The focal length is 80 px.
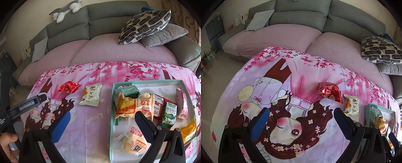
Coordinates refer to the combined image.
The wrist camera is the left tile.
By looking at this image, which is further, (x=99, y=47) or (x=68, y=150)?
(x=99, y=47)

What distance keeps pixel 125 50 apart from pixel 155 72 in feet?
0.71

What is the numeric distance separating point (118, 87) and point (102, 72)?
0.386 ft

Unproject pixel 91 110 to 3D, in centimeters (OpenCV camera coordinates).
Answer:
(-3.2, 6.9, 23.1)

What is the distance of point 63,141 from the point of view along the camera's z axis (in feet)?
0.59

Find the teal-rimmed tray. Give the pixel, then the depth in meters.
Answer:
(111, 100), 0.208 meters

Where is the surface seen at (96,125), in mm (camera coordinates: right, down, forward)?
(-15, 105, 201)

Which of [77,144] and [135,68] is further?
[135,68]

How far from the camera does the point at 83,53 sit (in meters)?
0.48

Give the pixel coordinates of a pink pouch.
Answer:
(182, 102)

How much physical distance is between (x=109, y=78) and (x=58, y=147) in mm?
316

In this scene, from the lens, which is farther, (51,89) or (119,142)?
(51,89)

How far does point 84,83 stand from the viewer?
30.5cm

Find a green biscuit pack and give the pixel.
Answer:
[169, 112]

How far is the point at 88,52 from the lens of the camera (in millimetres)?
458

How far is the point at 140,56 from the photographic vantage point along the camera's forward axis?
1.123 feet

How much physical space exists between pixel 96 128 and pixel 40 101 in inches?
6.29

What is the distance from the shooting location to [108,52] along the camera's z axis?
409 millimetres

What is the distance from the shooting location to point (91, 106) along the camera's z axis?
0.789 ft

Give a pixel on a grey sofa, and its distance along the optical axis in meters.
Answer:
(100,25), 0.650 meters

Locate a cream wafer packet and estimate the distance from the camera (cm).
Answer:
[91, 96], 24.6 cm

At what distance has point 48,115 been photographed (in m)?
0.25

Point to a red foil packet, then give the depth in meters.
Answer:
(69, 87), 0.249 meters
